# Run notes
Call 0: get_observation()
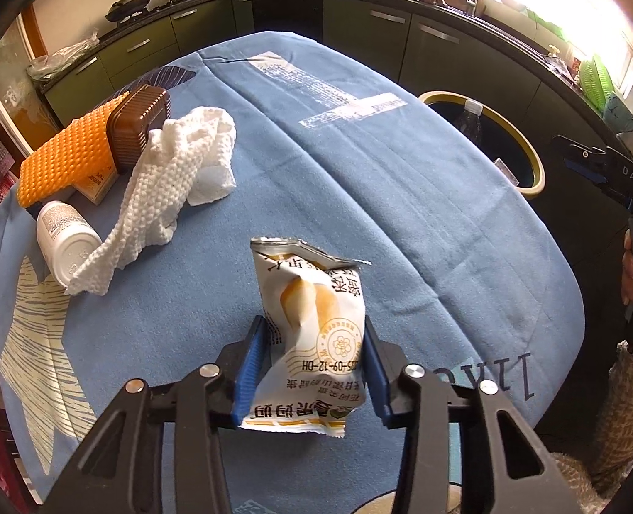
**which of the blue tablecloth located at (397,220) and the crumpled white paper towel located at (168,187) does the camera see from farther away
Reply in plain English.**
The blue tablecloth, I'd say.

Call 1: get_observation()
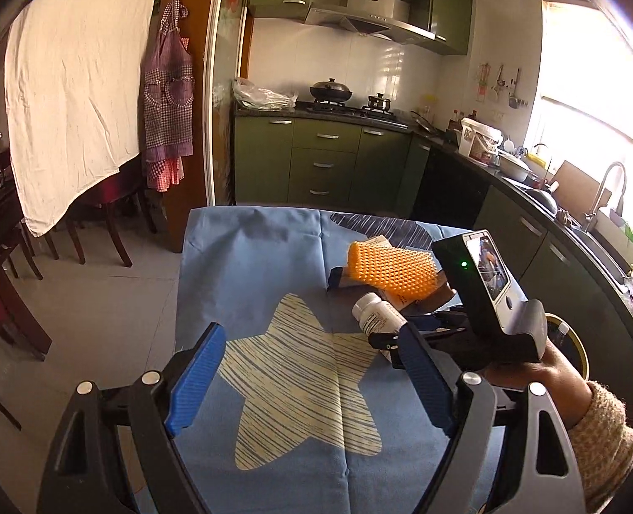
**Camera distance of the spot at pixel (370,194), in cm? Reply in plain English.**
Its depth is about 197.1 cm.

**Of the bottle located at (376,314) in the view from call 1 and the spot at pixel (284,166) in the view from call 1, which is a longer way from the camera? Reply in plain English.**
The spot at pixel (284,166) in the view from call 1 sits farther back.

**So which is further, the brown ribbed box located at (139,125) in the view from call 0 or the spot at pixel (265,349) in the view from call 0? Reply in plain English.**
The brown ribbed box located at (139,125) in the view from call 0 sits farther back.

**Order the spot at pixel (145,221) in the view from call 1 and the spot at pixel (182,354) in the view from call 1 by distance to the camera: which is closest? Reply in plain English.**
That's the spot at pixel (182,354) in the view from call 1.

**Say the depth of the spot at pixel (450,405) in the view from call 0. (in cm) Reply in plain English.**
Its depth is about 6.2 cm.

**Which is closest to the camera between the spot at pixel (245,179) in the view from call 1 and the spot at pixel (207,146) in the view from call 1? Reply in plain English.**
The spot at pixel (207,146) in the view from call 1, I think.

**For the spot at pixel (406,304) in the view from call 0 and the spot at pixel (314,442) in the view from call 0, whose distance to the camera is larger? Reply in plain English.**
the spot at pixel (406,304) in the view from call 0

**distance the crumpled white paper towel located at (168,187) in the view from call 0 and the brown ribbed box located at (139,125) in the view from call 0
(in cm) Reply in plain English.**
The distance is about 7.7 cm.

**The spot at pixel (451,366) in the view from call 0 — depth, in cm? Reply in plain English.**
Estimated at 11.7 cm.

